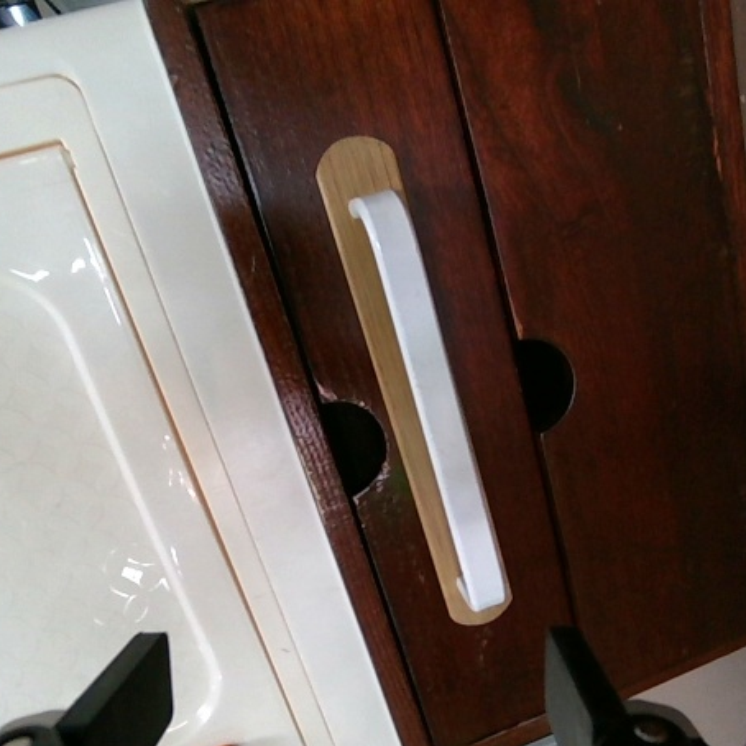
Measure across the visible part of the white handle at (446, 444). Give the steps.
True span ≈ 15.8 cm
Edges: (374, 195), (493, 605)
Apparent span = √((493 − 374)² + (605 − 195)²) = 427 px
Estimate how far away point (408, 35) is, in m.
0.220
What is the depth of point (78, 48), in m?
0.203
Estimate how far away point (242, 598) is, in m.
0.262
